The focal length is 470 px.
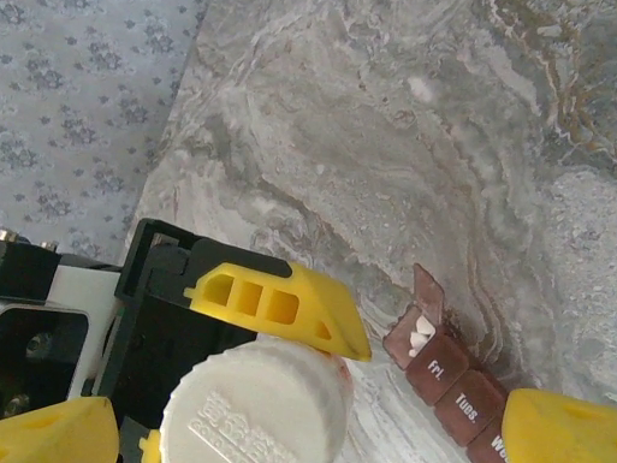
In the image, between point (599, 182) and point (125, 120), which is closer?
point (599, 182)

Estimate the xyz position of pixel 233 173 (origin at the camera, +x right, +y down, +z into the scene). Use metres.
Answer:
(-0.085, -0.066, 0.538)

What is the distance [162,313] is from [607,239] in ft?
0.77

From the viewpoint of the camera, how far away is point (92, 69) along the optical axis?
26.47 inches

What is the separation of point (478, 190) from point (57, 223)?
627mm

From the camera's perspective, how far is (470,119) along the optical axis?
0.34 metres

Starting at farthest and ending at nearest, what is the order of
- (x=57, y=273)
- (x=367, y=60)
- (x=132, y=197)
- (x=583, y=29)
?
(x=132, y=197), (x=367, y=60), (x=583, y=29), (x=57, y=273)

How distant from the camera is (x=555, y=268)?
274 mm

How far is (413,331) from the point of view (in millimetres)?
307

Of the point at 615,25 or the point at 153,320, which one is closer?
the point at 153,320

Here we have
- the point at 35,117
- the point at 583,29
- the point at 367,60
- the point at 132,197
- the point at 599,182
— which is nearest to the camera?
the point at 599,182

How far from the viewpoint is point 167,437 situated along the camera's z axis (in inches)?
4.22

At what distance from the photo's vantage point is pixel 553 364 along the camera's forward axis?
0.862ft

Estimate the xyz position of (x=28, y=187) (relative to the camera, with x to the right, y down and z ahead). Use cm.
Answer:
(-40.2, -6.4, 66.6)

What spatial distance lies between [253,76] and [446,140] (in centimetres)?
29.2

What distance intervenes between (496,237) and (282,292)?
0.20 m

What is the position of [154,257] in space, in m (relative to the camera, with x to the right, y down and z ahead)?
(-0.058, 0.010, 0.175)

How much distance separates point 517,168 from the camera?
303 mm

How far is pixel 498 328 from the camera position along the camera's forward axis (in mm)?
290

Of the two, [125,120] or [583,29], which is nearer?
[583,29]

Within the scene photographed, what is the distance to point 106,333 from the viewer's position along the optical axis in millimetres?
185

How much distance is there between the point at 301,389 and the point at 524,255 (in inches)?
8.97

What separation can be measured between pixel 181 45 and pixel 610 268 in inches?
26.88
